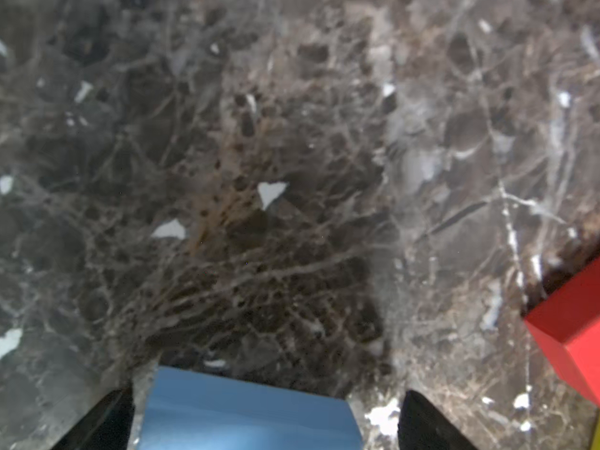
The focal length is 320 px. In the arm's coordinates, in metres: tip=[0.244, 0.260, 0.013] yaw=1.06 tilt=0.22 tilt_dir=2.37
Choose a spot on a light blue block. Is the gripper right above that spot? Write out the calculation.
Light blue block: pixel (245, 432)
Spot straight below the gripper: (265, 396)
Error right in the picture ≈ -0.006 m
Error up in the picture ≈ 0.003 m
Picture right, in the arm's axes = (cos(yaw), sin(yaw)) = (cos(1.06), sin(1.06)) = (0.489, 0.872)
Picture up, in the arm's axes = (-sin(yaw), cos(yaw)) = (-0.872, 0.489)
Move = error right · picture right + error up · picture up = -0.006 · (0.489, 0.872) + 0.003 · (-0.872, 0.489) = (-0.006, -0.004) m
Target = tip + move = (0.244, 0.260) + (-0.006, -0.004) = (0.238, 0.256) m
Length of the move = √((-0.006)² + (-0.004)²) = 0.007 m
Lined up (within 0.02 m)? 0.007 < 0.02, so yes
